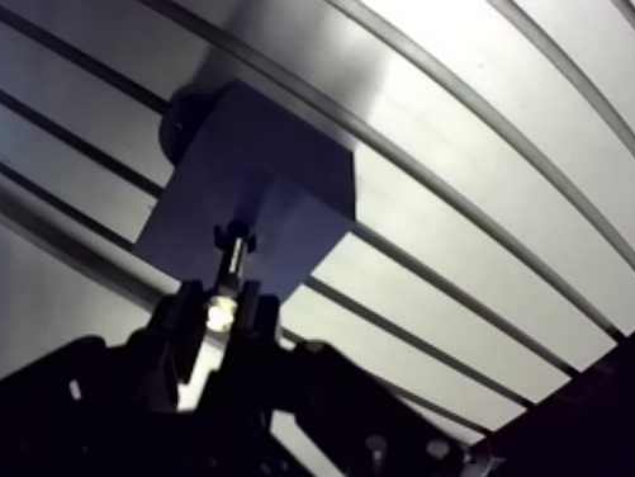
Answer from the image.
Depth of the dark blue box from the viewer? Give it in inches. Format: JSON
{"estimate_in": 7.3}
